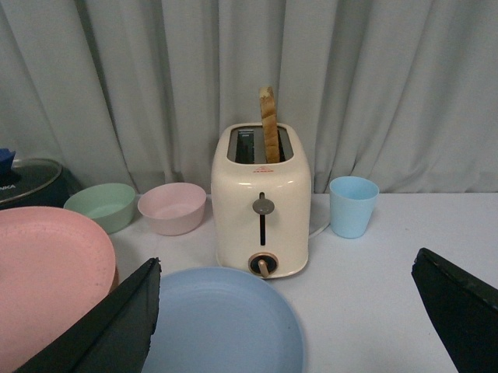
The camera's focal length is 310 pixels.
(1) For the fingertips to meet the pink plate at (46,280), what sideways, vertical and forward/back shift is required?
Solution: 26.8 centimeters left, 22.7 centimeters down and 20.5 centimeters forward in the gripper frame.
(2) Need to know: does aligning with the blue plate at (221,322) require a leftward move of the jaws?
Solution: Yes.
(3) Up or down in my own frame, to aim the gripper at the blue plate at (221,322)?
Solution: In gripper coordinates, pointing straight at the blue plate at (221,322) requires the gripper to move down.
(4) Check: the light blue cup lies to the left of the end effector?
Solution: No.
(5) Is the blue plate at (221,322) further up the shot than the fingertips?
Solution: No.
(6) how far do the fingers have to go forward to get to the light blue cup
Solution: Roughly 31.9 centimeters.
